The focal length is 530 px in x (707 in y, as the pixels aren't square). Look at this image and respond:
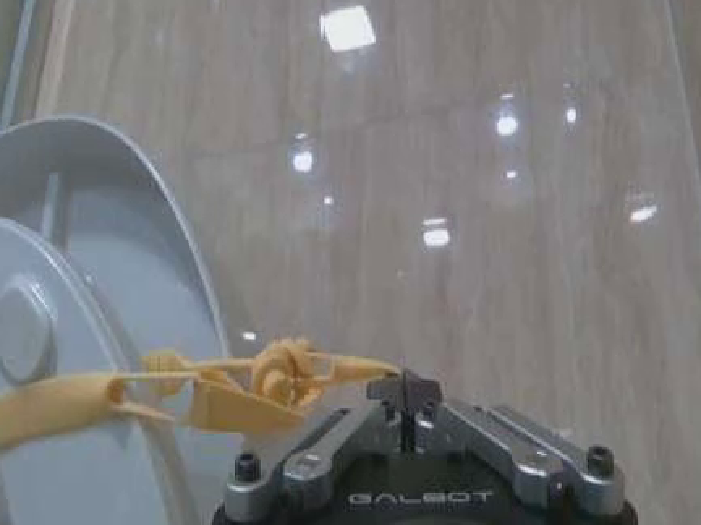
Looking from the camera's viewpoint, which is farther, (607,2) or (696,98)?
(607,2)

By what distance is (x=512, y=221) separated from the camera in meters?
0.632

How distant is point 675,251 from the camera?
553mm

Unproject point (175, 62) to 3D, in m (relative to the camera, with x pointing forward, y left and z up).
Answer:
(0.895, 0.292, 0.253)

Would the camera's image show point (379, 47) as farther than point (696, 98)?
Yes

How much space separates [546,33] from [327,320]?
404 millimetres

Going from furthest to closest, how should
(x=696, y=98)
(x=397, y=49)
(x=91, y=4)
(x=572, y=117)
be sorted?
(x=91, y=4), (x=397, y=49), (x=572, y=117), (x=696, y=98)

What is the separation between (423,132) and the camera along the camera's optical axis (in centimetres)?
70.3

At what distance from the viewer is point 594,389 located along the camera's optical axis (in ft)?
1.829

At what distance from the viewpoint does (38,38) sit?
1009 millimetres

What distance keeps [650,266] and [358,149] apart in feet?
1.257

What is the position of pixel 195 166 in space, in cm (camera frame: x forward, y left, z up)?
(82.7, 23.8, 11.3)

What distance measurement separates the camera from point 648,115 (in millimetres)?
597

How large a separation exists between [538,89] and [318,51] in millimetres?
330

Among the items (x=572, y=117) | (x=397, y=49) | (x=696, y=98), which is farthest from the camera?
(x=397, y=49)

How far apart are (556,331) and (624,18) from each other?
0.316 meters

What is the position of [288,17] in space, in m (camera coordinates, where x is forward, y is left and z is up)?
(0.830, 0.096, 0.292)

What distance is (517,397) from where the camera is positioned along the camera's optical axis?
1.931 ft

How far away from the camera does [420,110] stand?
0.711 metres

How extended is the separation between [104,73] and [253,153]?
35.6 centimetres

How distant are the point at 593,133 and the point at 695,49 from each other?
12.6 centimetres

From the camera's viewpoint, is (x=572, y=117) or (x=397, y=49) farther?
(x=397, y=49)

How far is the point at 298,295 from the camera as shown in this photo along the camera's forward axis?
716 millimetres
